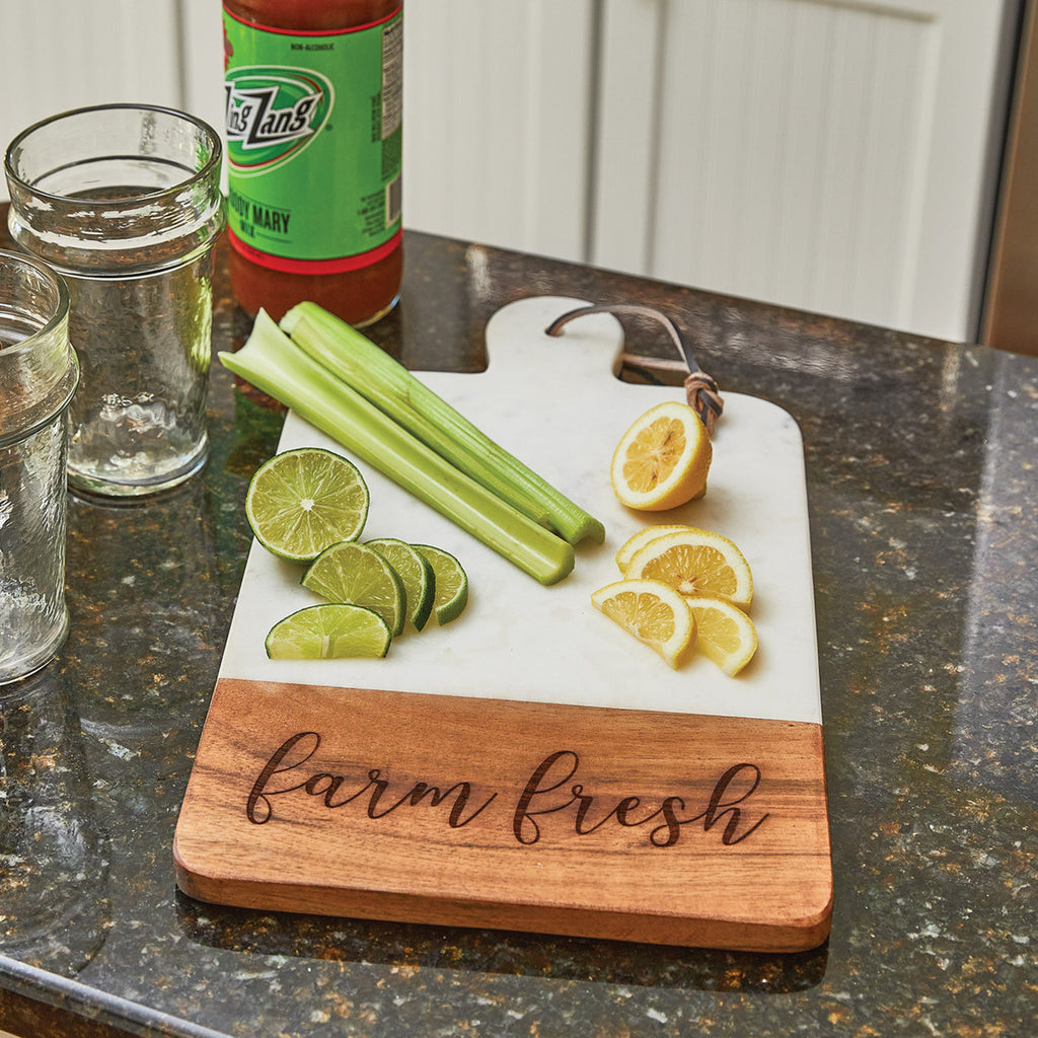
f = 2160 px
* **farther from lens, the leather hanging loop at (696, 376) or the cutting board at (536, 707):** The leather hanging loop.
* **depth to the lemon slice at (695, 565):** 85.2 cm.
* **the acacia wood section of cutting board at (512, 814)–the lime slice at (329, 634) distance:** 10.6 cm.
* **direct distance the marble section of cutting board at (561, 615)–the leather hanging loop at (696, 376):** 15.6 cm.
